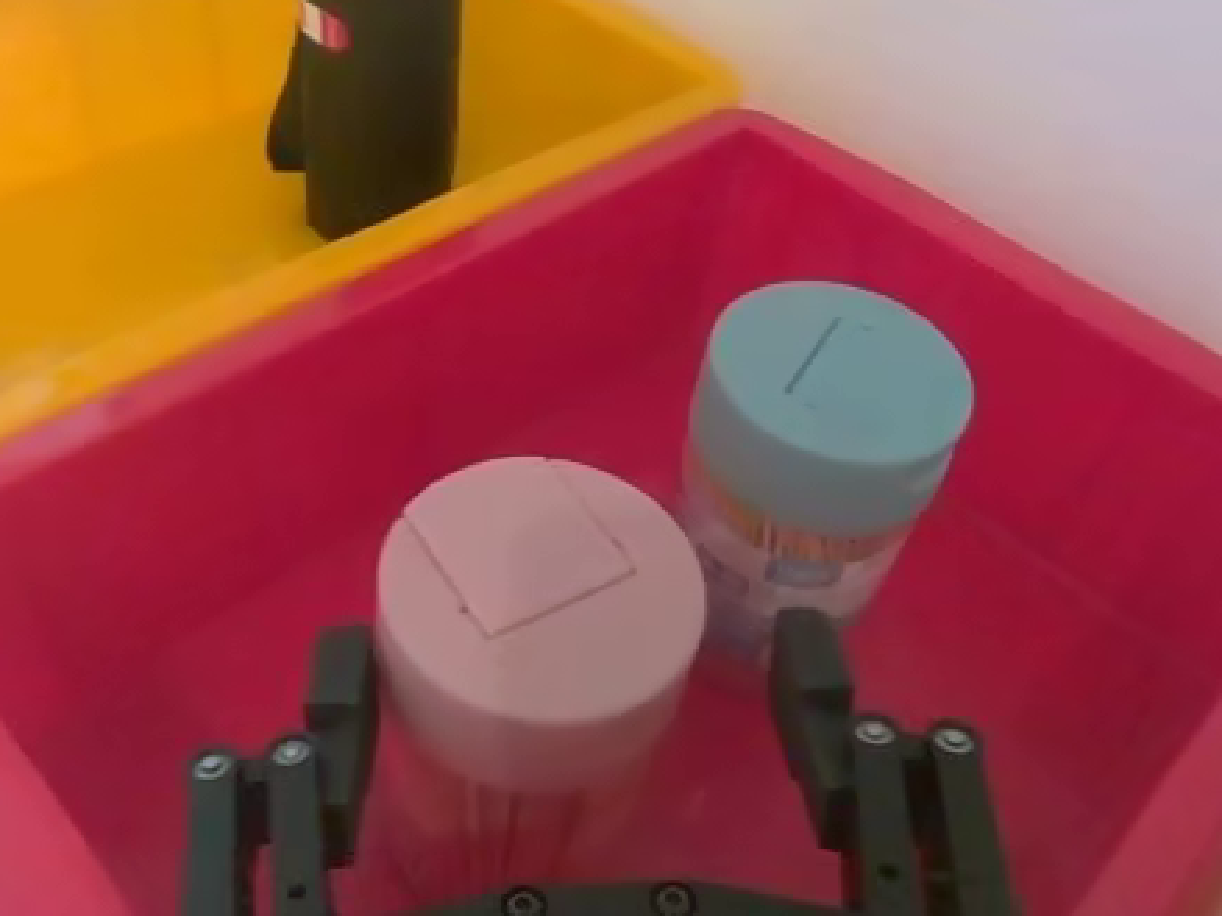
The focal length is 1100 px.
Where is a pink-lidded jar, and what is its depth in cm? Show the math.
Pixel: (541, 641)
Endpoints: (386, 683), (687, 670)
Span in the image = √((687 − 386)² + (683 − 670)²) = 301 px
Physical span ≈ 4.4 cm
Depth = focal length × physical span / span in the image = 1100 × 4.4 / 301 = 16.1 cm
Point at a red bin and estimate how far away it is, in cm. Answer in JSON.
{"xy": [1195, 480], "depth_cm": 23.3}
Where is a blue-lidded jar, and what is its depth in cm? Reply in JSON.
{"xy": [830, 435], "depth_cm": 18.5}
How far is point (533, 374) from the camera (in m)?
0.274
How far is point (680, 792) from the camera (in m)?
0.226
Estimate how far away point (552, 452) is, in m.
0.283
